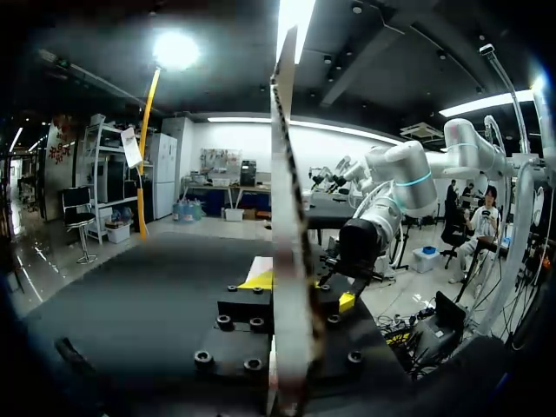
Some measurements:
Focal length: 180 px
- Report the depth value at the surface at (x=372, y=337).
a: 0.22 m b: 0.10 m
- a: 0.22 m
- Going by depth from the camera, is the surface at (x=312, y=125) the nearer one relative to the surface at (x=191, y=92)?
a: No b: Yes
- a: No
- What's the camera's distance to the surface at (x=235, y=164)?
a: 4.85 m b: 1.21 m c: 3.05 m d: 1.92 m
- a: 4.85 m
- depth from camera for the surface at (x=264, y=176)
a: 2.41 m b: 9.62 m c: 4.81 m
- c: 4.81 m
- How long would a straight line from the surface at (x=217, y=121) to the surface at (x=191, y=92) be?
a: 0.15 m b: 0.30 m c: 1.21 m d: 0.60 m
- c: 1.21 m
- From this vantage point, how far off is the surface at (x=210, y=162)?
a: 9.93 m b: 4.82 m
- b: 4.82 m
- Tell me the distance from the camera to the surface at (x=217, y=121).
a: 16.18 m b: 29.91 m c: 4.73 m d: 8.75 m
- c: 4.73 m
